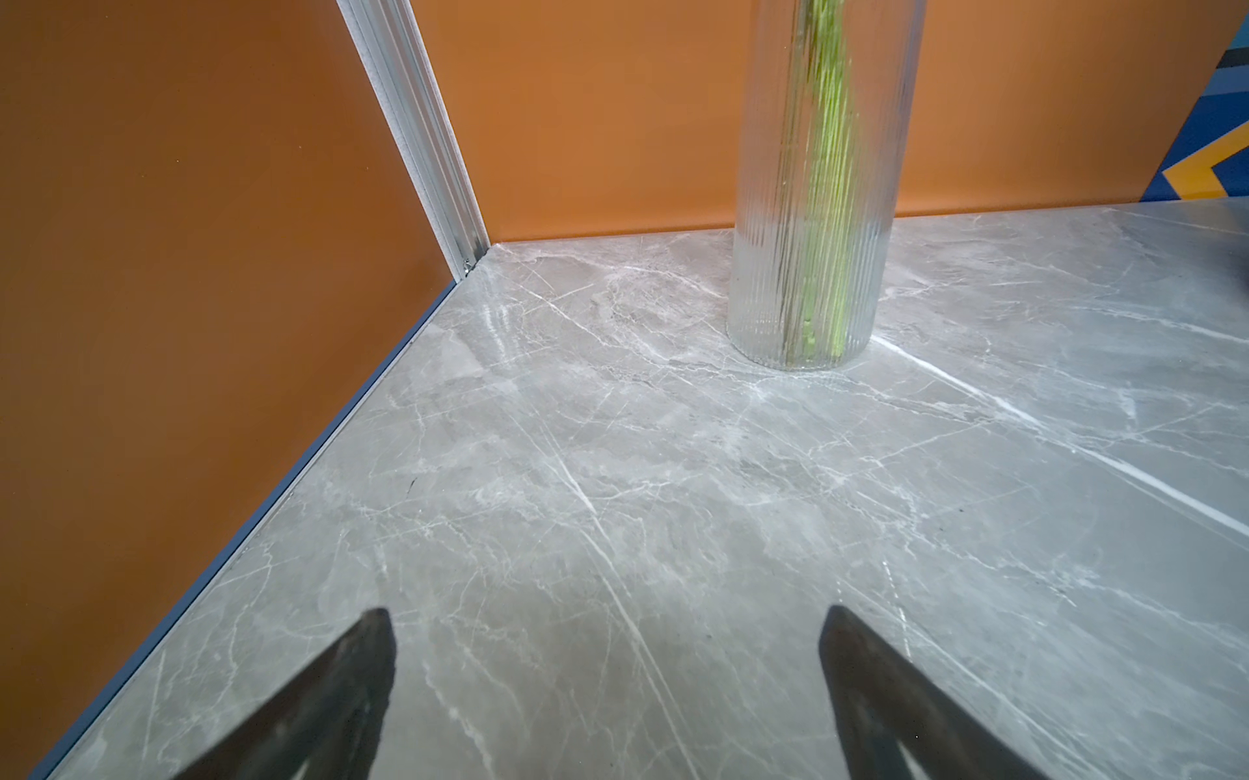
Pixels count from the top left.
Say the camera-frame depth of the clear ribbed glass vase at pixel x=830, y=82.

7.4 in.

